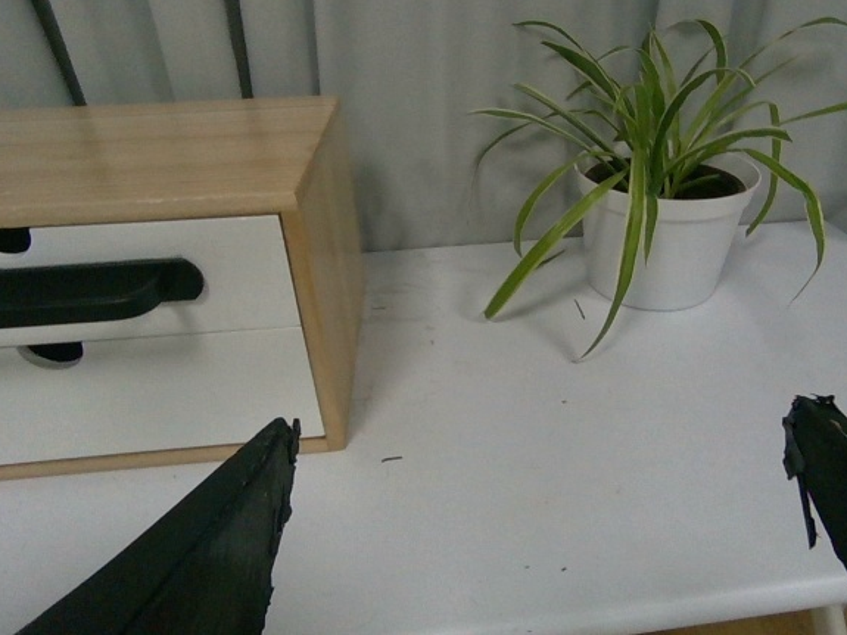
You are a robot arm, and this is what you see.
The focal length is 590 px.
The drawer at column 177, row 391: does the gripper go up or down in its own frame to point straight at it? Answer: down
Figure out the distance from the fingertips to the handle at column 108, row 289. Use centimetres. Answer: 31.3 cm
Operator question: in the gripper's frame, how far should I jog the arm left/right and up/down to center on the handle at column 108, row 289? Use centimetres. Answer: left by 21.3 cm; down by 9.6 cm
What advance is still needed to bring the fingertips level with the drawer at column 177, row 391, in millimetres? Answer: 234 mm
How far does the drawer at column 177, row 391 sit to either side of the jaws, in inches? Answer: left by 8.2 in
